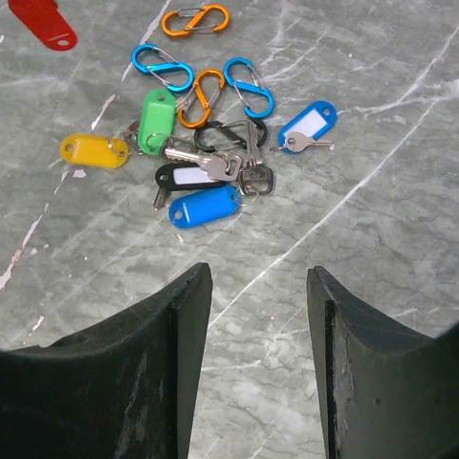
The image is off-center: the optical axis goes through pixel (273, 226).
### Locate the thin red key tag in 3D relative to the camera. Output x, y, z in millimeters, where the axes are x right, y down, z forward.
(-138, -122, 229)

